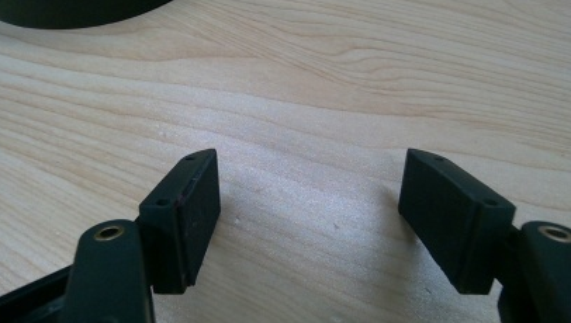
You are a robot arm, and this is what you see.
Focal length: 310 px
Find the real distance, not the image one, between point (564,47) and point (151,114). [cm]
19.1cm.

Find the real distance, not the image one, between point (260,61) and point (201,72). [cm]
2.7cm.

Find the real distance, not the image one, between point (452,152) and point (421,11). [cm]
8.3cm.

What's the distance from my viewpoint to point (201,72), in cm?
13.6cm.

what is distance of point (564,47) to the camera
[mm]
143mm.

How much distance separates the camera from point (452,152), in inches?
4.6in.

